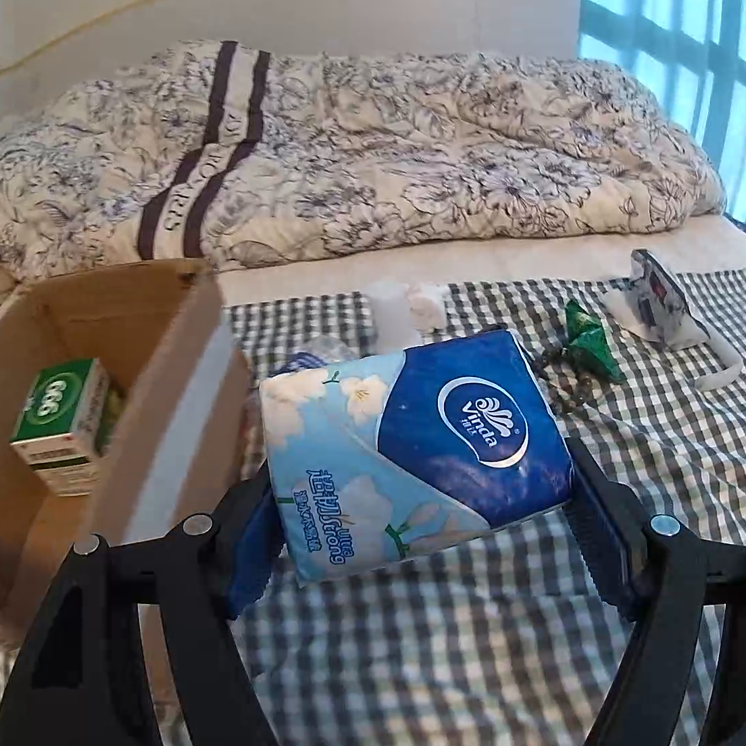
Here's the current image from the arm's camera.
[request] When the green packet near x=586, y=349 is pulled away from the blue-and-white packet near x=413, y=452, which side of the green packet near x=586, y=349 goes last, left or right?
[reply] left
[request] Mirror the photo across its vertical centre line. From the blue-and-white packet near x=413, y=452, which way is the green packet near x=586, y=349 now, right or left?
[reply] left
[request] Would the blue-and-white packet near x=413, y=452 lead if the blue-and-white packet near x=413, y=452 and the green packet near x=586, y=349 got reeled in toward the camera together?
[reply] yes
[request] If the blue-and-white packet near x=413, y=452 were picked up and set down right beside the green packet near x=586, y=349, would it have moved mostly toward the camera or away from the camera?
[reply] away from the camera
